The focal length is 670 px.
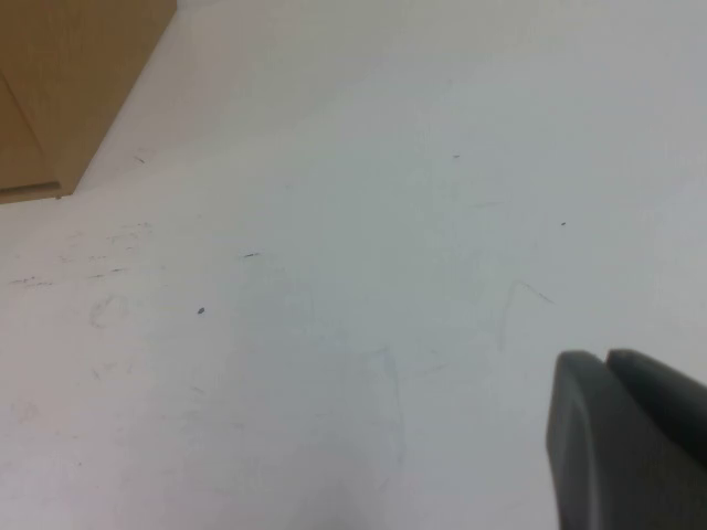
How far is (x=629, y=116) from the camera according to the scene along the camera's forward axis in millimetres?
410

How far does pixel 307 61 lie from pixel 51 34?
7.78 inches

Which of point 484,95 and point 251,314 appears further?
point 484,95

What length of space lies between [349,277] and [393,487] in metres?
0.12

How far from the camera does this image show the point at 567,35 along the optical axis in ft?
1.66

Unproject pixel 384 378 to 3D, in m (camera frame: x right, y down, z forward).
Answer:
(0.018, 0.046, 0.292)

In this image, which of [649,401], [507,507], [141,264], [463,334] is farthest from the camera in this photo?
[141,264]

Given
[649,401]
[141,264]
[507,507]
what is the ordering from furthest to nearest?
1. [141,264]
2. [507,507]
3. [649,401]

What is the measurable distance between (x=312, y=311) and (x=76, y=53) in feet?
0.94

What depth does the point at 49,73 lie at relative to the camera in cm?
44.2

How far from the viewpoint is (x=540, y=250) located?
13.20 inches

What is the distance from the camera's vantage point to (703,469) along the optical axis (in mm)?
74

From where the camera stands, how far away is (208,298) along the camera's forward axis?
353mm

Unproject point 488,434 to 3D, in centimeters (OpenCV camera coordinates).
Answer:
(5.6, 6.3, 26.2)

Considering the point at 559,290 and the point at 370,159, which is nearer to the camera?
the point at 559,290

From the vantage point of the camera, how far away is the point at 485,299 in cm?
31.6

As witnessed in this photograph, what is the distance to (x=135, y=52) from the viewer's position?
0.57 meters

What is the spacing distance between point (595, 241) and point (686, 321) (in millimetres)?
63

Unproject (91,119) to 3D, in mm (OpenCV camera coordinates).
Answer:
(-185, -112, 492)

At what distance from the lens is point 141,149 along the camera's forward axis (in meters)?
0.49

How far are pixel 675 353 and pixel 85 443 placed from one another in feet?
0.83

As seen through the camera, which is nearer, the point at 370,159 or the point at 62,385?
the point at 62,385

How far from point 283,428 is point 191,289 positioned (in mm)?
113
